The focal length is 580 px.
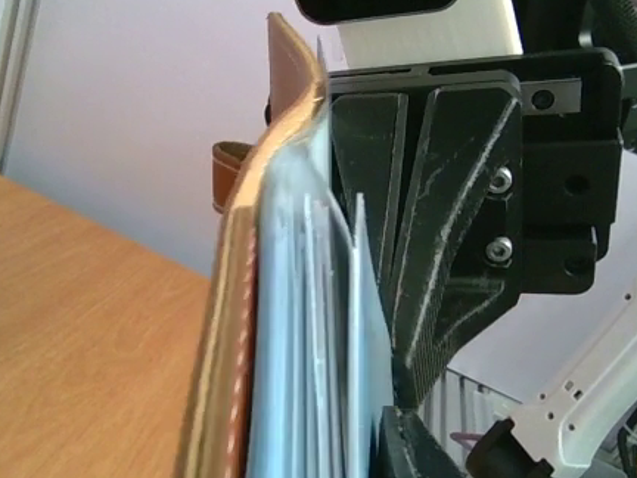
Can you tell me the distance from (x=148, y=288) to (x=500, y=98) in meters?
0.66

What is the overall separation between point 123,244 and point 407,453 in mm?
781

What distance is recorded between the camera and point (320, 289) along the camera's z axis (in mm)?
77

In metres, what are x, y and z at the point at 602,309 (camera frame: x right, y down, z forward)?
(0.387, 0.095, 0.779)

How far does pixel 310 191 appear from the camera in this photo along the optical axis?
0.08 meters

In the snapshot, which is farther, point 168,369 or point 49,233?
point 49,233

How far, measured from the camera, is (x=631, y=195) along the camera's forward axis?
0.72 meters

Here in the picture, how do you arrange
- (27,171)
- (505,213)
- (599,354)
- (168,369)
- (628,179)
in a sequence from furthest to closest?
(27,171) → (628,179) → (168,369) → (599,354) → (505,213)

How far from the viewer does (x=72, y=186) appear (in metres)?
0.86

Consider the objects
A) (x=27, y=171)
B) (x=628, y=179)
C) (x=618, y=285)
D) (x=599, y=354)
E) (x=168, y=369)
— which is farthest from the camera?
(x=27, y=171)

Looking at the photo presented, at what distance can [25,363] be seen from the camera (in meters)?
0.55

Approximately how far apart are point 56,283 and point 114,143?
0.24 meters

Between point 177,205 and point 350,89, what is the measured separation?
712 mm

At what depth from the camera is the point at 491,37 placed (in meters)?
0.16

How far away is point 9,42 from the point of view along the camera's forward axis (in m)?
0.79

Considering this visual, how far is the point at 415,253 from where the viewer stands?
122mm

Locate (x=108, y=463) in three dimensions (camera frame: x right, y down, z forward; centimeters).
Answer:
(-17.9, 19.2, 49.3)

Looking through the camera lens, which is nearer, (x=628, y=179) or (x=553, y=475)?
(x=553, y=475)

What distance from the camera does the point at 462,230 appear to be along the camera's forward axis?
5.06 inches

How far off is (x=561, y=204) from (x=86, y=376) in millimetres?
519

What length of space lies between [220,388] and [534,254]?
0.427 ft

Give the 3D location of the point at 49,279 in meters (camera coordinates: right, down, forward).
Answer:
(-0.314, 0.047, 0.674)

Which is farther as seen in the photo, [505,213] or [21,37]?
[21,37]
